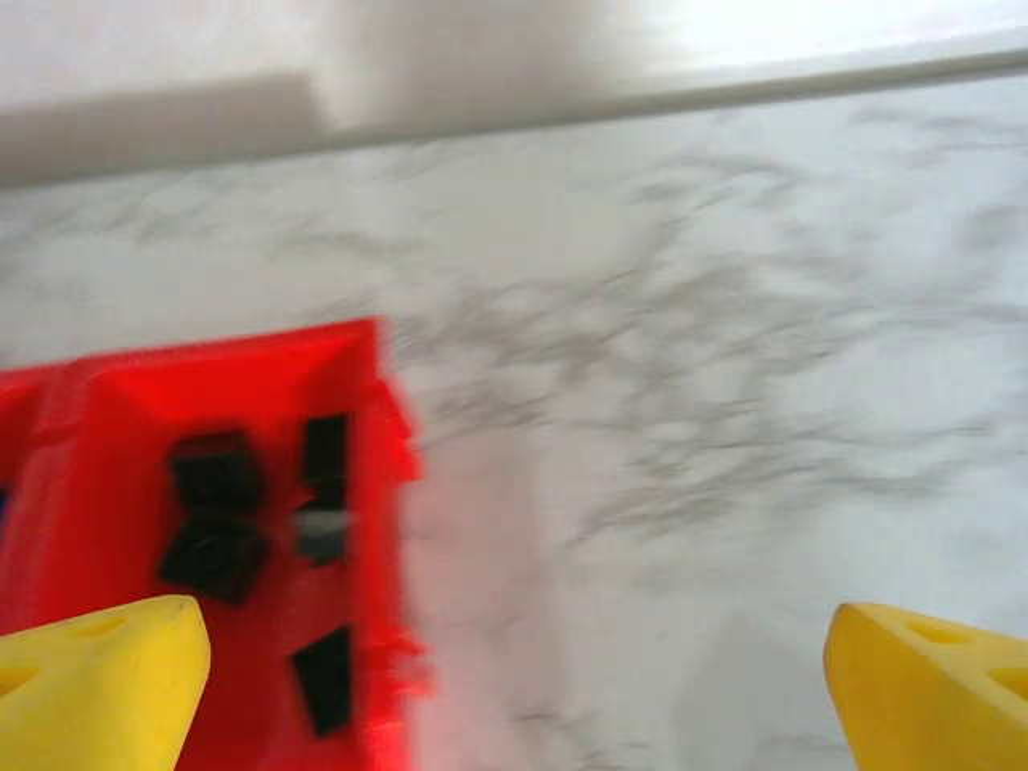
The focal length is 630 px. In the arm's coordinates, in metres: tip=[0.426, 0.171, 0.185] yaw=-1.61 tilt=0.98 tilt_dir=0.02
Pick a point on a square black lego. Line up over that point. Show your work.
Square black lego: at (216, 554)
Spot straight below the gripper: (557, 721)
Gap right in the image: about -0.136 m
Gap up in the image: about 0.058 m
Image right, in the arm's axes = (cos(yaw), sin(yaw)) = (cos(-1.61), sin(-1.61)) = (-0.039, -0.999)
Image up, in the arm's axes = (-sin(yaw), cos(yaw)) = (0.999, -0.039)
Move = gap right * image right + gap up * image up = -0.136 * (-0.039, -0.999) + 0.058 * (0.999, -0.039) = (0.063, 0.134) m
New position = tip + move = (0.426, 0.171) + (0.063, 0.134) = (0.489, 0.305) m
Distance to move = sqrt(0.063^2 + 0.134^2) = 0.148 m
Lined up already (within 0.02 m)? 0.148 >= 0.02, so no
